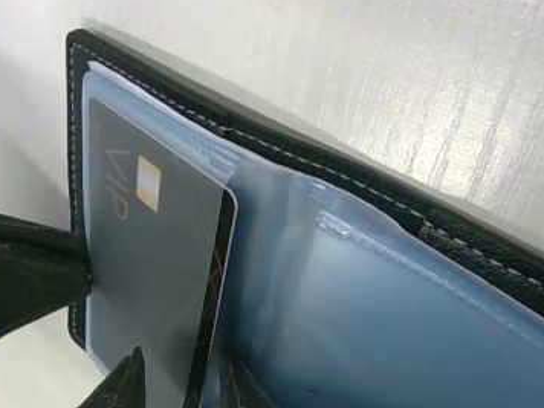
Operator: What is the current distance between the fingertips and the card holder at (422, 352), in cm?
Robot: 6.3cm.
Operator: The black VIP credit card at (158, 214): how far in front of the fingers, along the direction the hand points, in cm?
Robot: 2.4cm.
